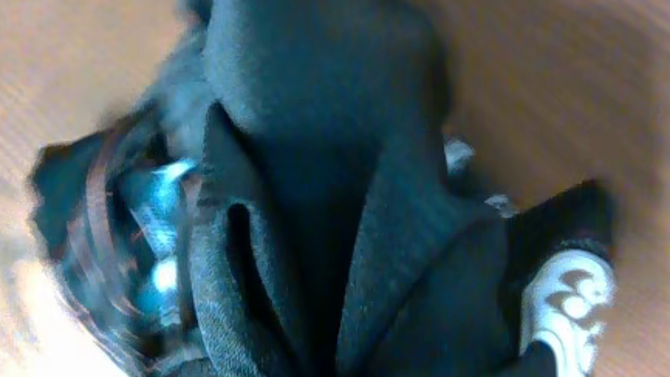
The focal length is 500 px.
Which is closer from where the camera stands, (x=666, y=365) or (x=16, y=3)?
(x=666, y=365)

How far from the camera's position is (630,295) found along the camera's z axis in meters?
0.229

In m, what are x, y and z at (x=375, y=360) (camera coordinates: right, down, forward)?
(0.007, 0.030, 0.091)

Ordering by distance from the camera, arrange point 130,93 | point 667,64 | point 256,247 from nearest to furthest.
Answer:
point 256,247 < point 667,64 < point 130,93

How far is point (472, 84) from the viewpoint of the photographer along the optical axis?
9.44 inches

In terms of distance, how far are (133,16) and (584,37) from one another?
23.6 centimetres

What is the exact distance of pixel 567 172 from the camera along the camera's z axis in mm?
233

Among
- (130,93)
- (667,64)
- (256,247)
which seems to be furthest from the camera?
(130,93)

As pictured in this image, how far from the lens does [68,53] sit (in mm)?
288

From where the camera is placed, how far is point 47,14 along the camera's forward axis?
0.954 ft

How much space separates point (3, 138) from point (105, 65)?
8.5 cm

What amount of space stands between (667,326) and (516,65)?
13.4 cm

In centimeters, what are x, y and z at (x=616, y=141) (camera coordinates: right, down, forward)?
(12.6, -2.1, 22.7)

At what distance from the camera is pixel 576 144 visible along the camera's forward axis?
0.758 ft

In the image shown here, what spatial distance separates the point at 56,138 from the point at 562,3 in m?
0.284

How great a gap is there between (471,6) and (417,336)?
0.190 metres

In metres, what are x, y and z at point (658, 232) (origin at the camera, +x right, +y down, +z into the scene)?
(0.142, 0.019, 0.226)

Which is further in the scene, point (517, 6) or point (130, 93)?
point (130, 93)

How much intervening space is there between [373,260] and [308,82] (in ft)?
0.147

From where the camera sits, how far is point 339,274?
0.103m

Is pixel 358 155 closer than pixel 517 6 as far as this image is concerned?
Yes

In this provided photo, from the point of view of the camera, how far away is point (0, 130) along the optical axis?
0.989 feet

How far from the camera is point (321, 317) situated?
0.098m
